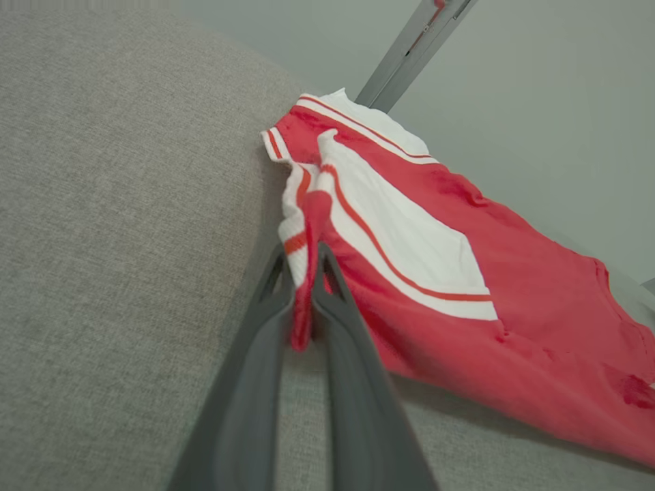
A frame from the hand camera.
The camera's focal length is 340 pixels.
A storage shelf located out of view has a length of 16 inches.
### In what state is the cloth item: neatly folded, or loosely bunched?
It is loosely bunched and creased rather than neatly folded.

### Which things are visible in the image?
A red and white fabric item, two dark gripper fingers, a grey textured surface and a metallic bar in the background are visible.

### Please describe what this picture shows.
A gripper with two dark fingers is positioned at a red and white piece of fabric lying on a grey textured surface.

### What's the front-to-back distance from point [119, 303] to point [48, 104], relative to the camera? (Unit: centimeters) A rough figure will do. Just the number.
3

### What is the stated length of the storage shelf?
16 inches

### Find the distance between point [151, 52] and the camera. (Unit: centimeters) A rough figure will do. Just the number.
23

### Please estimate how far the garment at [469, 300] lies from point [428, 127]. (Unit: centimeters) A rough figure will do. Just the number.
58

### If I'm looking through this camera, how far away is the garment at [469, 300]? (Unit: centimeters) A rough figure will do. Just the number.
21

